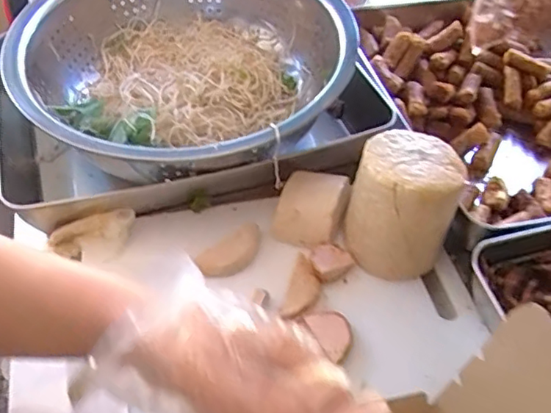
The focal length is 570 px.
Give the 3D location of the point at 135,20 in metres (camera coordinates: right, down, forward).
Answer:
(-0.181, -0.240, 0.729)

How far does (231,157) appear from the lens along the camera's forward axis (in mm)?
545

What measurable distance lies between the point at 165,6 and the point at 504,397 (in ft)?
1.99

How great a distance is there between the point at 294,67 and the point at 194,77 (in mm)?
125

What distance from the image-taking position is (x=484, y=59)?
27.71 inches

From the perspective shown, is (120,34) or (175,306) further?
(120,34)

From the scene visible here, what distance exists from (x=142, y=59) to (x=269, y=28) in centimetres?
16.8

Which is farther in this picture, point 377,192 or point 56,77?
point 56,77

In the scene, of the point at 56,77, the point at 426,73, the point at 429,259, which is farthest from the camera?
the point at 426,73

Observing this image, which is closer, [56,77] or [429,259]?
[429,259]

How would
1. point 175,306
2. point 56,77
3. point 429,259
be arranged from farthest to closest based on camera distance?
1. point 56,77
2. point 429,259
3. point 175,306

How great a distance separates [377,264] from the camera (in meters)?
0.54

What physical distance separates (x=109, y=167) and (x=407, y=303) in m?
0.33

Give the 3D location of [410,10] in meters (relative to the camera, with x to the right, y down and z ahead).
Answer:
(0.191, -0.278, 0.786)

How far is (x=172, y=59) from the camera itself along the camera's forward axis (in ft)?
2.38

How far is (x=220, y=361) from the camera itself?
11.77 inches

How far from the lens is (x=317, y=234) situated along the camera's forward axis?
55.6cm

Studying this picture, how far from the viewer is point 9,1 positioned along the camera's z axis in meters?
0.67

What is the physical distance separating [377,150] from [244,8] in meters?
0.33

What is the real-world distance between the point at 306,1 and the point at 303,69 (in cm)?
8.1

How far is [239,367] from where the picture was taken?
0.30 metres

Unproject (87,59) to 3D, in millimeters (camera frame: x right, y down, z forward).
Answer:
(-235, -184, 706)

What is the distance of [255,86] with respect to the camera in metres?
0.67
